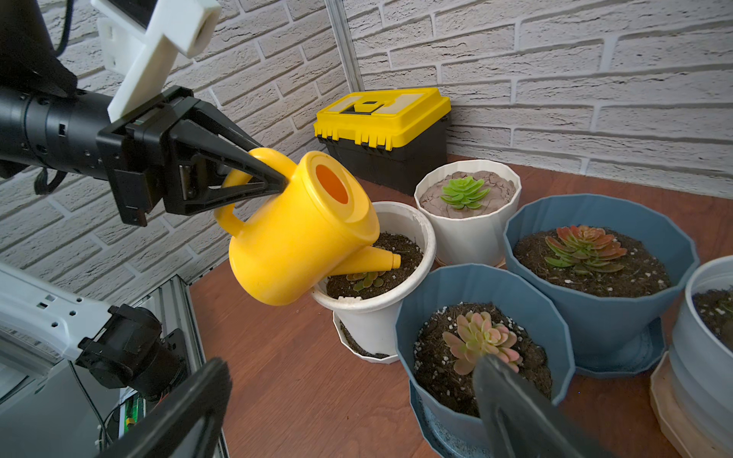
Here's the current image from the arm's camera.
Need to know the nearer one: the point at (638, 23) or the point at (171, 400).
Answer:
The point at (171, 400)
Checking: how far is the point at (636, 16) from my camera right now (inches)?
Answer:
14.6 inches
Tell me the distance from the viewpoint to the point at (307, 257). Report lengths in inches.
Answer:
9.1 inches
For the point at (104, 432) and the point at (88, 191), which is farther from the camera?
Answer:
The point at (88, 191)
What is the depth value of the point at (93, 133) (inches)?
Answer:
7.0 inches
Using depth, how far is the point at (171, 400) from the point at (636, 16) (inches)?
Answer:
25.2 inches
how far the point at (307, 257) from the point at (88, 191)
Report lengths in inches.
Answer:
24.2 inches
How far is the point at (638, 23) away from the point at (93, 133) (inches)?
Answer:
26.0 inches
